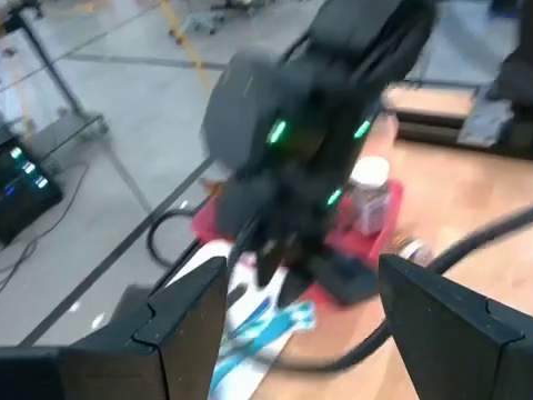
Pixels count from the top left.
Prompt: Looking at the image, is the white-lidded spice jar @ column 370, row 172 situated on the gripper's left or right?
Response: Right

Prompt: I need the approach-axis distance from the fingertips to the white-lidded spice jar @ column 370, row 172.
Response: 0.339 m

